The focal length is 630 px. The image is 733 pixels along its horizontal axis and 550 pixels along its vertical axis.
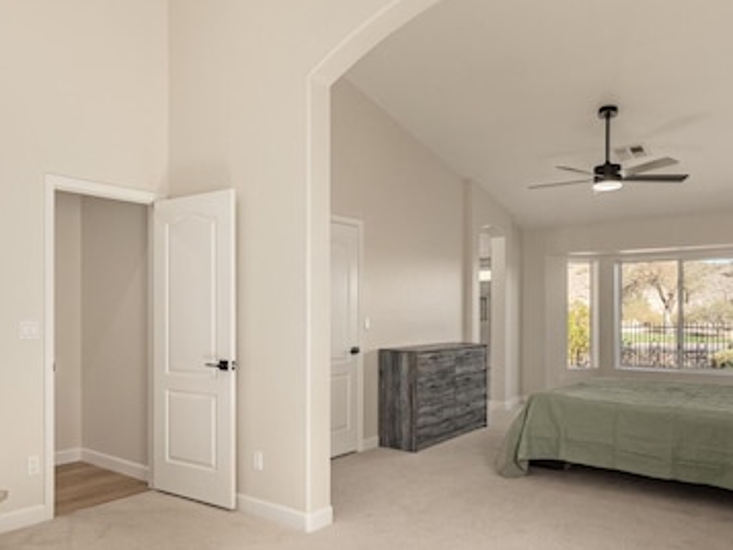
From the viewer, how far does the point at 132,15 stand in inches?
171

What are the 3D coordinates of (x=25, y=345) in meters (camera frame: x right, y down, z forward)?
(-2.06, 0.43, 3.61)

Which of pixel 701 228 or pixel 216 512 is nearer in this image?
pixel 216 512

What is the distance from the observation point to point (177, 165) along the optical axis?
4.42 m

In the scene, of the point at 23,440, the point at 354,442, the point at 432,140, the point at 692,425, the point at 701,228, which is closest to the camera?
the point at 23,440

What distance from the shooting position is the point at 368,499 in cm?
427

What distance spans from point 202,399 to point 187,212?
125cm

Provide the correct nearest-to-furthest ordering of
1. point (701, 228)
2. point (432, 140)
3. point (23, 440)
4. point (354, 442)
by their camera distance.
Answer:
point (23, 440) < point (354, 442) < point (432, 140) < point (701, 228)

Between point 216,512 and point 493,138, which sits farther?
point 493,138

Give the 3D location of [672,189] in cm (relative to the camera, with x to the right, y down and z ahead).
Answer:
(338, -93, 751)

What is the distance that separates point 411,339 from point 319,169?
3.18m

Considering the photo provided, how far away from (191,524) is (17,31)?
10.3 ft

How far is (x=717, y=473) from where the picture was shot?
13.9ft

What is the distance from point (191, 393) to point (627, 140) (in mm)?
4667

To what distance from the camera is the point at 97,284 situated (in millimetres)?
5104

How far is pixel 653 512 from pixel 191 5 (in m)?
4.59

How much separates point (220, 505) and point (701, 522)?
9.78ft

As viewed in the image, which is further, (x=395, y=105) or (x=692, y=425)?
(x=395, y=105)

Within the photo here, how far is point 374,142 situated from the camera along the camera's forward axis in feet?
20.5

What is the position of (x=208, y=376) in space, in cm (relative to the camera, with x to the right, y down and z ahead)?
(-105, 67, 404)

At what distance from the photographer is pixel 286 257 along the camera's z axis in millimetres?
3792

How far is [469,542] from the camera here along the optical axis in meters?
3.50

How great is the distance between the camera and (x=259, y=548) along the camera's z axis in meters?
3.29
